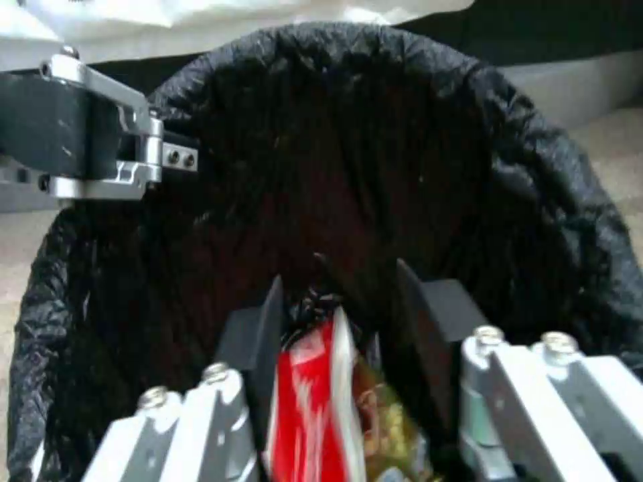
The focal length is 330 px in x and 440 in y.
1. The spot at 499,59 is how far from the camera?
Somewhere near 57.7 cm.
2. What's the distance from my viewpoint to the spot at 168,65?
Its depth is about 43.3 cm.
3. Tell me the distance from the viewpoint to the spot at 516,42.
Approximately 56.1 cm.
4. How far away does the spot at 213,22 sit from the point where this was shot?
Its depth is about 41.4 cm.
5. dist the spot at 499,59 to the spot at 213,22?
Around 47.9 cm.
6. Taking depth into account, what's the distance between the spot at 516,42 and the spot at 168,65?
Around 55.7 cm.
